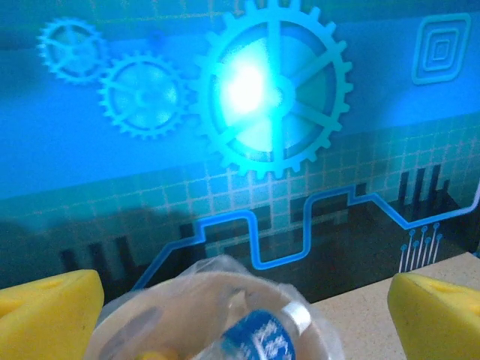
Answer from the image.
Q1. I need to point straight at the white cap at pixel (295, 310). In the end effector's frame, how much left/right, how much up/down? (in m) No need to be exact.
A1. right by 0.06, then down by 0.20

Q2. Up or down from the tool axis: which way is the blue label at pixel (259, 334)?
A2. down

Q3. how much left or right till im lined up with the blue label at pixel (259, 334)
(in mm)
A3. right by 14

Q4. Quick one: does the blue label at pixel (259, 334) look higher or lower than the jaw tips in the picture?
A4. lower

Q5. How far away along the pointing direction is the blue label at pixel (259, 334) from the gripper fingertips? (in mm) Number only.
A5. 105

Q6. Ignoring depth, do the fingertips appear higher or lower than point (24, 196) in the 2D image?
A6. lower

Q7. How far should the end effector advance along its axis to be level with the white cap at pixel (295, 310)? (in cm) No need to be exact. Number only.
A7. 15

